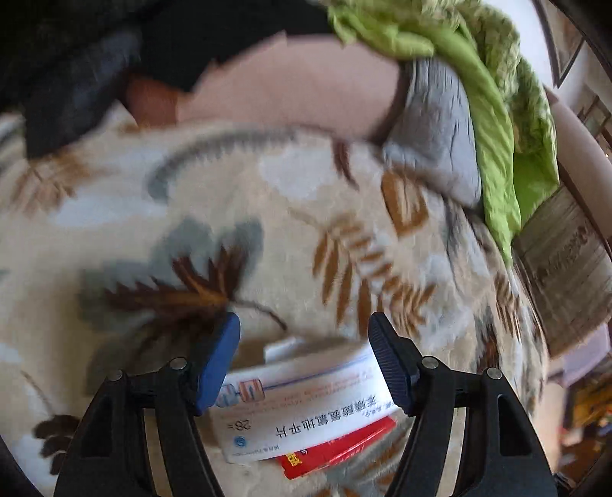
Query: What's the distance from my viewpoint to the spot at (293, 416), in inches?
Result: 3.7 in
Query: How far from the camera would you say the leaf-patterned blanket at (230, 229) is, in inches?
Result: 6.9 in
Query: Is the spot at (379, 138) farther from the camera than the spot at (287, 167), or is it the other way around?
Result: the spot at (379, 138)
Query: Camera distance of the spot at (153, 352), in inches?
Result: 4.3 in
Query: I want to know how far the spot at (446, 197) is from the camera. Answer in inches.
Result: 15.5 in
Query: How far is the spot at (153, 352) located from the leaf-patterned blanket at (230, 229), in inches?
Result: 4.2 in
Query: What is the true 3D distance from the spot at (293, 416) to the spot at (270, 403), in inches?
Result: 0.5 in
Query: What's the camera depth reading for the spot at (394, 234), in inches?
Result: 10.3 in
